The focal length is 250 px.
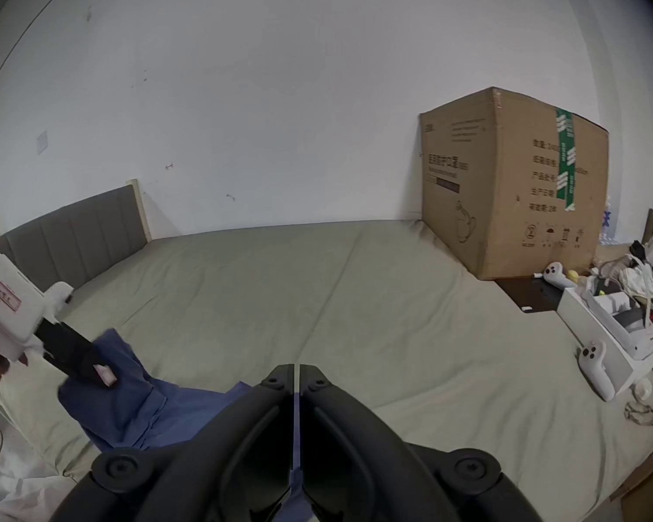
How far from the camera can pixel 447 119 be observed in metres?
0.705

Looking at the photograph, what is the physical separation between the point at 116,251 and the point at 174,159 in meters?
0.569

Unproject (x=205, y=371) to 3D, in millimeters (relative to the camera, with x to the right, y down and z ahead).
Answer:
(-204, 192, 364)

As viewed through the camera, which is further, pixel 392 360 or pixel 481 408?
pixel 392 360

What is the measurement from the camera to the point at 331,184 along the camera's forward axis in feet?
3.667

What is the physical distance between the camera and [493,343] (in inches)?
15.38

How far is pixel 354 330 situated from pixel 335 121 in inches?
36.27

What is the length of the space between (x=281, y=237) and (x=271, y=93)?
2.193ft

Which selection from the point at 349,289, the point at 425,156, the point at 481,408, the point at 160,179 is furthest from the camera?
the point at 160,179

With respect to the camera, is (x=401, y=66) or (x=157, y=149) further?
(x=157, y=149)

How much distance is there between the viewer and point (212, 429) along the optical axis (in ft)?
0.183

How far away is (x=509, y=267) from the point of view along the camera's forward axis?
0.585 m

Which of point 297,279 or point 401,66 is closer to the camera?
point 297,279

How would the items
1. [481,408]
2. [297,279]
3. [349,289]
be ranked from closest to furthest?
[481,408]
[349,289]
[297,279]

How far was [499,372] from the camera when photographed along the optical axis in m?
0.329

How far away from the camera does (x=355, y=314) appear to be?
0.507 meters

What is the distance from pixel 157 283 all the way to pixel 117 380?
1.811ft

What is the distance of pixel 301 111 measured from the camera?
3.212 feet

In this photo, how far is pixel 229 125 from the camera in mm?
1003

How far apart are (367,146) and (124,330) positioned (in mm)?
1132

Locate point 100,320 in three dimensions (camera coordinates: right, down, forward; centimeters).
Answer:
(-63.0, 16.9, 48.3)

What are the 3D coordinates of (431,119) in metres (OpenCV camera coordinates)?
(0.438, -0.567, 0.853)

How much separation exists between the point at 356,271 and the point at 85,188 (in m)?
1.858
